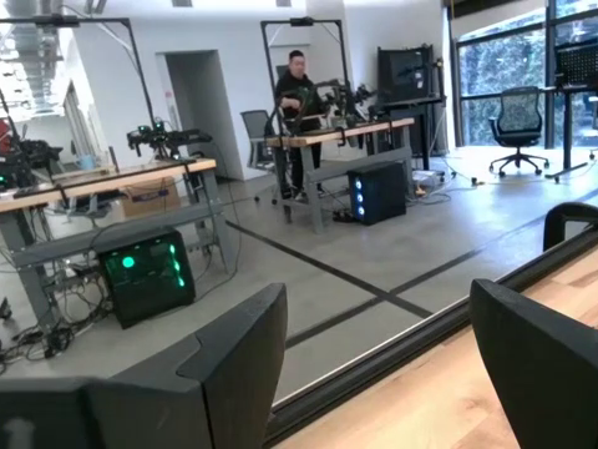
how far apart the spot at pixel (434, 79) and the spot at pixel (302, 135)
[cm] 205.8 cm
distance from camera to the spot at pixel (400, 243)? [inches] 117.7 in
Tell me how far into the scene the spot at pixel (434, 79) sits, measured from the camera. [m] 4.515 m
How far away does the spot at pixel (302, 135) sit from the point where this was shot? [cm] 346.8 cm
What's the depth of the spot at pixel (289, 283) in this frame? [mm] 2674 mm
